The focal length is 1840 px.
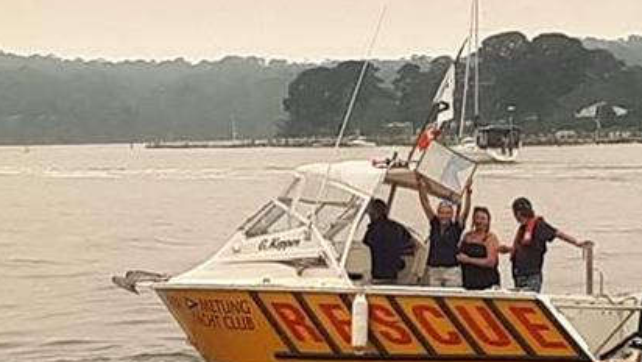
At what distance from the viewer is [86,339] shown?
27.0 meters

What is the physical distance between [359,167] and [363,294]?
2.16 meters

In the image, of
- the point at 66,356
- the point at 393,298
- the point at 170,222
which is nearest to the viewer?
the point at 393,298

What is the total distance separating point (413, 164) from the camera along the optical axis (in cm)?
1931

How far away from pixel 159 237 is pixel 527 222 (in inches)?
1323

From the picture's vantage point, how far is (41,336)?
27849 millimetres

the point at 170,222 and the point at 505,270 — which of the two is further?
the point at 170,222

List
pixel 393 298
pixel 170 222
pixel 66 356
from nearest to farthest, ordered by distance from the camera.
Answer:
pixel 393 298
pixel 66 356
pixel 170 222

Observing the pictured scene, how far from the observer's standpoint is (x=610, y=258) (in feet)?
132

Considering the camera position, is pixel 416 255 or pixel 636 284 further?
pixel 636 284

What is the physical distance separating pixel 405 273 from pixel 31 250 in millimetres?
31380

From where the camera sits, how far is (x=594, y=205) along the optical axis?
64.8 meters

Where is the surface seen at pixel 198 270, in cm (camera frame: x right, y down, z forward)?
(-130, 96, 1970)

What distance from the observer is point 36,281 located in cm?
3884

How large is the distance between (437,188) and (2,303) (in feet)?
52.6

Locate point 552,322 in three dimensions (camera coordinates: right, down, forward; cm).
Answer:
(224, 137, 1771)

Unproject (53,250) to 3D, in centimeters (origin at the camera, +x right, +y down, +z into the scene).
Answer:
(-706, 184, 4913)

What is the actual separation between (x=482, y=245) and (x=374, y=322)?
1.33m

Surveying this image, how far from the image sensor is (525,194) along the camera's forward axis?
76.3 meters

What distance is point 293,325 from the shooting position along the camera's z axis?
1869 cm

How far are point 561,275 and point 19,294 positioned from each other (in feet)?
34.7

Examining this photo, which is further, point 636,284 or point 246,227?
point 636,284

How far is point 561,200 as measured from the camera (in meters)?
68.8
